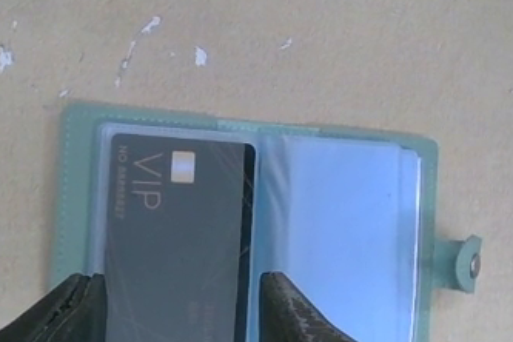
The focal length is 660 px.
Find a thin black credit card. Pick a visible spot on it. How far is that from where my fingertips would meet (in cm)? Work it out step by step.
Where the fingertips would meet: pixel (179, 289), depth ~ 14.8 cm
Thin black credit card: pixel (179, 190), depth ~ 23.3 cm
Ahead = object depth - fingertip depth = 23.3 - 14.8 = 8.5 cm
Right of the fingertips ~ -0.5 cm
Down from the fingertips ~ -2.0 cm
Straight-line distance = sqrt(ahead**2 + right**2 + down**2) = sqrt(8.5**2 + (-0.5)**2 + (-2.0)**2) = 8.7 cm
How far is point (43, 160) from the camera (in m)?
0.23
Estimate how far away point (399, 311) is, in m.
0.27
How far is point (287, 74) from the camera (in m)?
0.26
